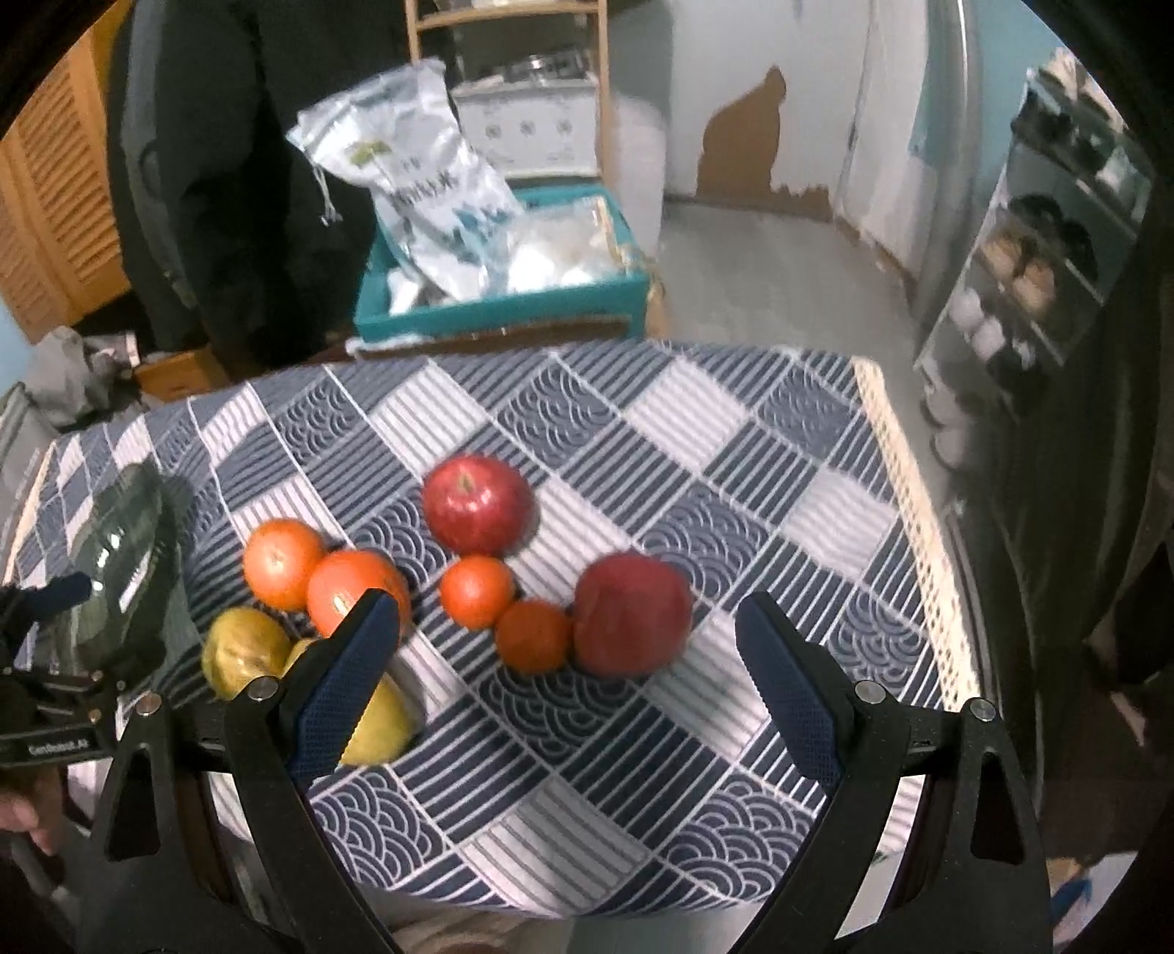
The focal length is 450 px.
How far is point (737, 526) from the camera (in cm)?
30.2
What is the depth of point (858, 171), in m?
1.11
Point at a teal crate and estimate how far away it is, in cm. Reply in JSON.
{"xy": [621, 296], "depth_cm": 49.0}
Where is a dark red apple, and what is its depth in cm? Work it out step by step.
Location: (478, 505)
Endpoints: (422, 504), (534, 506)
Span in the image = √((534 − 422)² + (506 − 504)²) = 112 px
True span ≈ 6.9 cm
Distance = focal length × true span / span in the image = 450 × 6.9 / 112 = 27.7 cm
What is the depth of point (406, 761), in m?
0.22
